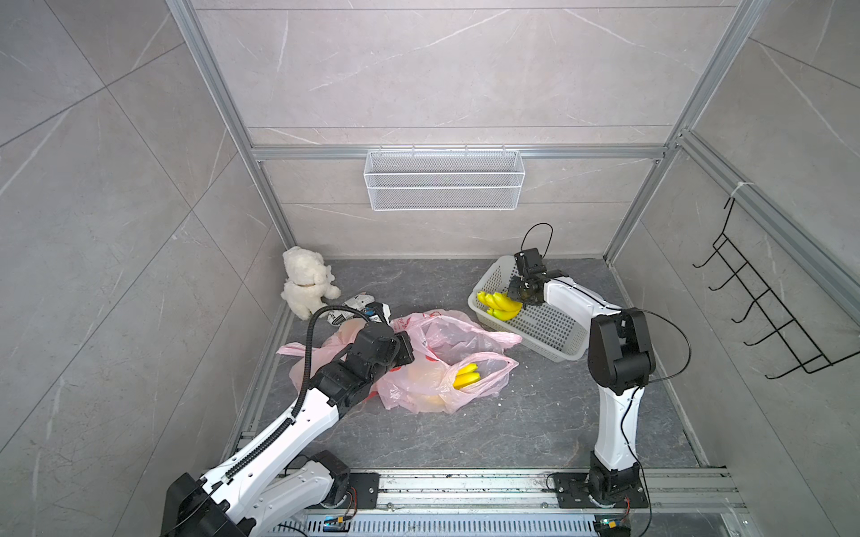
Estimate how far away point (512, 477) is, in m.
0.78
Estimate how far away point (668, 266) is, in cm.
97.8
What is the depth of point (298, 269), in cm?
93.7
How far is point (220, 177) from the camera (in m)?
0.83
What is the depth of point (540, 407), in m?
0.88
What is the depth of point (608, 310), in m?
0.59
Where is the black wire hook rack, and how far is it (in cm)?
(777, 323), 65.9 cm
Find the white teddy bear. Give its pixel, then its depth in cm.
(308, 287), 99.7 cm
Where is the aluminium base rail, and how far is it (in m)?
(429, 502), 0.742 m
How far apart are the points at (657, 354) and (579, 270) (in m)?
0.37
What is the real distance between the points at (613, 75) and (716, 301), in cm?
61.6
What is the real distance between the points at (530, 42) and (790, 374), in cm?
87.0
